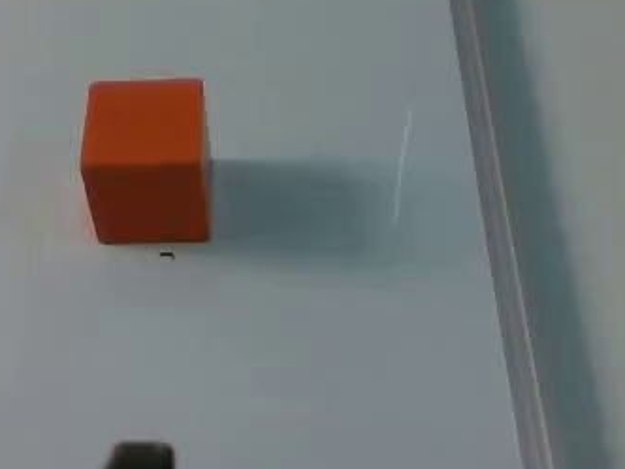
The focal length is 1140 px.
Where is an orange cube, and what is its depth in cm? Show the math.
Position in the image: (147, 125)
Opposite edges: (143, 82), (146, 242)
Span in the image = √((146 − 143)² + (242 − 82)²) = 160 px
True span ≈ 6.8 cm
Depth = focal length × true span ÷ span in the image = 1140 × 6.8 ÷ 160 = 48.5 cm
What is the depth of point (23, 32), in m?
0.594
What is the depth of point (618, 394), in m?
0.430
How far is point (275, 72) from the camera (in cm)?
55.6
